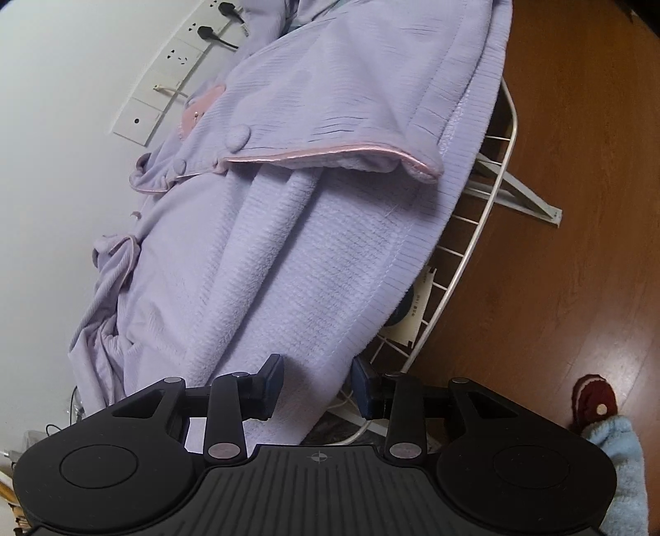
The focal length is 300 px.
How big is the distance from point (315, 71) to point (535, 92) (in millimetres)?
1085

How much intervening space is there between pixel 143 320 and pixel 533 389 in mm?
799

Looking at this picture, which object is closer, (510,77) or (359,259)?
(359,259)

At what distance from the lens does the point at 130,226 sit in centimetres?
53.5

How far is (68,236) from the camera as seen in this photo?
0.466 meters

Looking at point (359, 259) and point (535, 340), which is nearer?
point (359, 259)

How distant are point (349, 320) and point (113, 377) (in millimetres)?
334

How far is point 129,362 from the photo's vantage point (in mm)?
306

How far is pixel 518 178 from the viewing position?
76.4 cm

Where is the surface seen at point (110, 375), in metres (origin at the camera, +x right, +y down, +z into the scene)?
(-0.263, 0.104, 0.314)

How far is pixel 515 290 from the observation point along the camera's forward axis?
0.712 m

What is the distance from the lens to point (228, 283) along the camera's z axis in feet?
0.554

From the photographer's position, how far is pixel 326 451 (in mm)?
61

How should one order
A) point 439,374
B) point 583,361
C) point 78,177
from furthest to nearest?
point 439,374 > point 583,361 > point 78,177

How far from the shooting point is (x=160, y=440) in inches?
2.26

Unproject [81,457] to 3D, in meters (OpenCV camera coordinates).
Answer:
(-0.051, 0.035, 0.044)

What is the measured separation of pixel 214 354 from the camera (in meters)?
0.174

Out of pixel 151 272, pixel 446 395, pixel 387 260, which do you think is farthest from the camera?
pixel 151 272

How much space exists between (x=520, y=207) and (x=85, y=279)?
1.103 m

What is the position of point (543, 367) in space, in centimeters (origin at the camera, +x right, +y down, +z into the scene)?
(53.2, 18.4, 61.5)

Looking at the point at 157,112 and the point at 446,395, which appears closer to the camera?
the point at 446,395

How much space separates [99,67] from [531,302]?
108.4 centimetres

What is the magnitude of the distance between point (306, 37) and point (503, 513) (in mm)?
327
